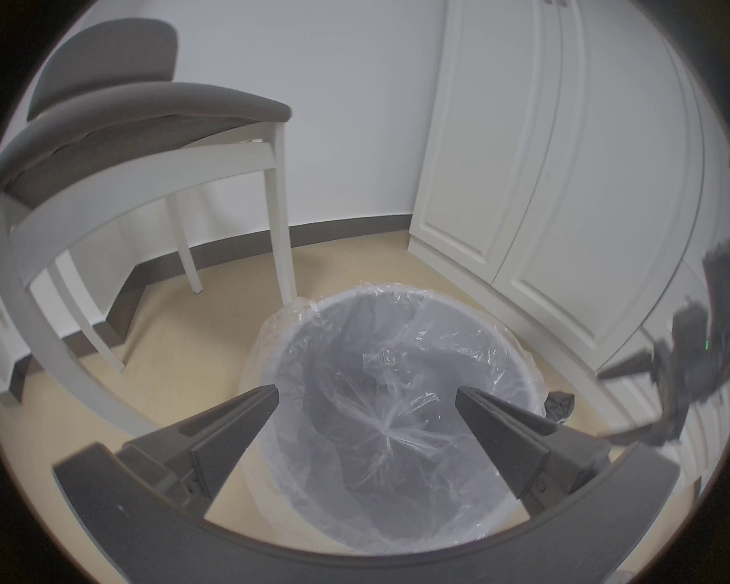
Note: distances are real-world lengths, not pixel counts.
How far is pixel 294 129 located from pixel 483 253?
2.394 feet

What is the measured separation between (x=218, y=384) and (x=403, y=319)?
38.5cm

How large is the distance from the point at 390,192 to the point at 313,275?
0.555 m

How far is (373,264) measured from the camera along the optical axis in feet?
2.397

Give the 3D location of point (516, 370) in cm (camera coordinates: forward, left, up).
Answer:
(14.8, -14.3, -7.4)

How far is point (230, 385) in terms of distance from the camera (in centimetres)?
32.1

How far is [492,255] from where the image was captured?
0.517m

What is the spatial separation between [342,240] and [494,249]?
24.05 inches

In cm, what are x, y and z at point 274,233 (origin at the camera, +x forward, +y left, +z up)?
(31.6, 15.8, 10.4)

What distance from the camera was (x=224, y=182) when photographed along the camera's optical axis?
49.6 centimetres

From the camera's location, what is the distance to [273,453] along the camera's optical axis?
91mm

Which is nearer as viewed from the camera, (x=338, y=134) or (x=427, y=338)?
(x=427, y=338)

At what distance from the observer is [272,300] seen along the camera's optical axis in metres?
0.525

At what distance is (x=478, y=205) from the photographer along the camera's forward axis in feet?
1.655

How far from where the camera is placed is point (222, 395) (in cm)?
30.2

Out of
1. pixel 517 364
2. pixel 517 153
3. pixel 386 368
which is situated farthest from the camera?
pixel 517 153

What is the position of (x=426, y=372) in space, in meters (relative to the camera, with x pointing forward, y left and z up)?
(0.226, -0.076, -0.098)

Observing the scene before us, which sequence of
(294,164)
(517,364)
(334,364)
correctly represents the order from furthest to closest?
(294,164)
(334,364)
(517,364)

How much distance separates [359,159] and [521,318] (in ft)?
2.633

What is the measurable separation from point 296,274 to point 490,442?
2.135 ft

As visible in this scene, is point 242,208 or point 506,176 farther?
point 242,208

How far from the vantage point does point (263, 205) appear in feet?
2.015

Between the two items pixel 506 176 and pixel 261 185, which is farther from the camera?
pixel 261 185
